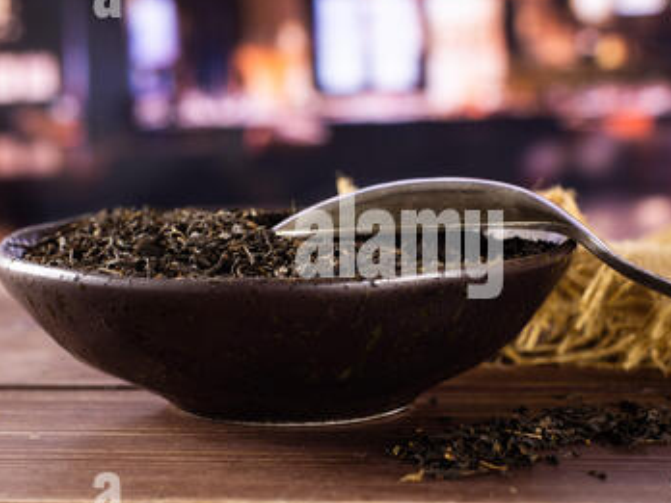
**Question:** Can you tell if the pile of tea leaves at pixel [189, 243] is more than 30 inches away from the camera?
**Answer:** No

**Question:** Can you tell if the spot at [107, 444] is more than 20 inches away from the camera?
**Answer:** No

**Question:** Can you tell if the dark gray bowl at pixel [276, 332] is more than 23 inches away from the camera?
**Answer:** No

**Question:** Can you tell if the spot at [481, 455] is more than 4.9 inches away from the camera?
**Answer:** Yes

